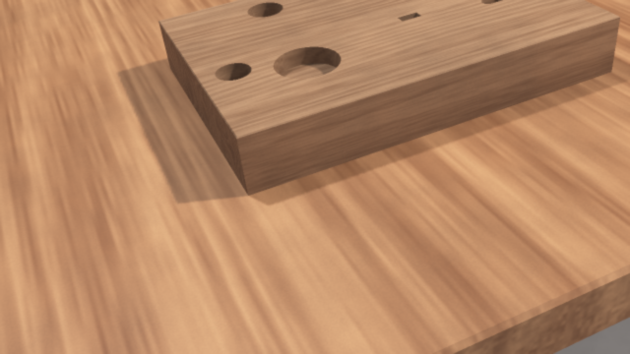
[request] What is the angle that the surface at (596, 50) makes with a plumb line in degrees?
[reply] 0 degrees
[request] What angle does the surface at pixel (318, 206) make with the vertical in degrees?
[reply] 90 degrees
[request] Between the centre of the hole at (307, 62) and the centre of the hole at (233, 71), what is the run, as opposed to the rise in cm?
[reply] 3.6 centimetres
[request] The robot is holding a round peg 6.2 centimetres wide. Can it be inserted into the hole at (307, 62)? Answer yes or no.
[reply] no
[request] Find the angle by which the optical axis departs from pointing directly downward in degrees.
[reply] 54 degrees
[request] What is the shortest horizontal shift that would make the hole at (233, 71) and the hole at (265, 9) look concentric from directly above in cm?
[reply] 7.3 centimetres
